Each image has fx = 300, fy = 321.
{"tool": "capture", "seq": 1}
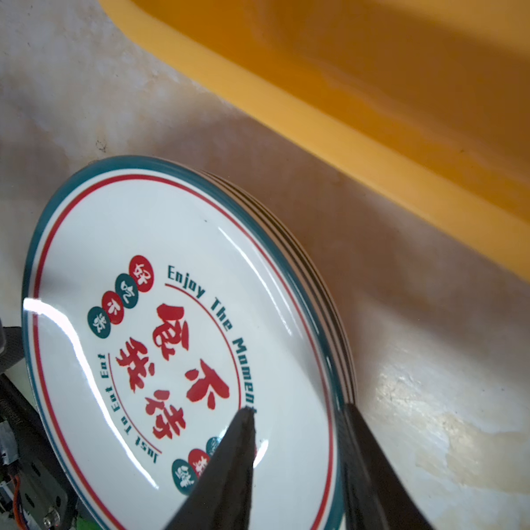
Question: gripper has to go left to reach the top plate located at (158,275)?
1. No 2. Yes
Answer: 2. Yes

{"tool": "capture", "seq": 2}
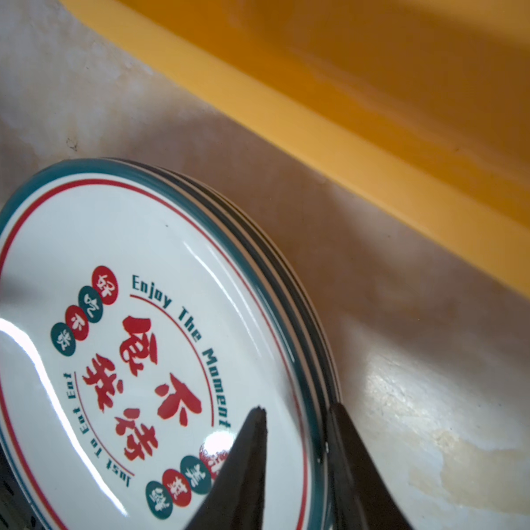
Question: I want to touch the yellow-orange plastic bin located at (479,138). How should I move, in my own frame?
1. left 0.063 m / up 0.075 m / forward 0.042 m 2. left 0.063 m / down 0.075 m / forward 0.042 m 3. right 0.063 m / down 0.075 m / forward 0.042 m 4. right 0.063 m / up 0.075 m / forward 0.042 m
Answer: 4. right 0.063 m / up 0.075 m / forward 0.042 m

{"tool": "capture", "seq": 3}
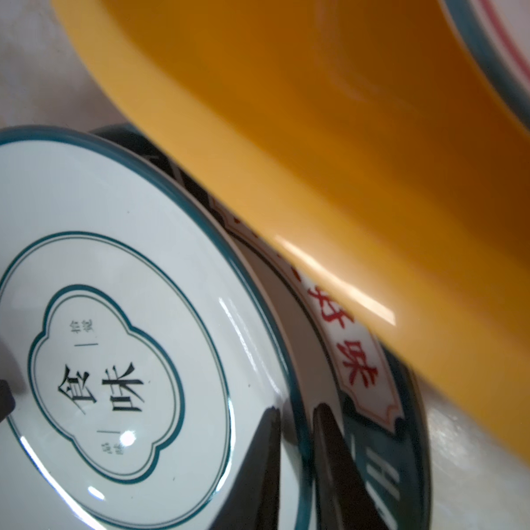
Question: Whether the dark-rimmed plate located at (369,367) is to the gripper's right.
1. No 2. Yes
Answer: 2. Yes

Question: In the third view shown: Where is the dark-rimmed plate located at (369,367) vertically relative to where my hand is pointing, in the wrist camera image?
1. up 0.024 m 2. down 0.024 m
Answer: 1. up 0.024 m

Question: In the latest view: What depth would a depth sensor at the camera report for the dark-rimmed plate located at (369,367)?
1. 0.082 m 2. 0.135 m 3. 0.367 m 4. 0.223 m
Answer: 1. 0.082 m

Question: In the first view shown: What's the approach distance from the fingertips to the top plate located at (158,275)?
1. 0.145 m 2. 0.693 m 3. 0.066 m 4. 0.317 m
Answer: 3. 0.066 m

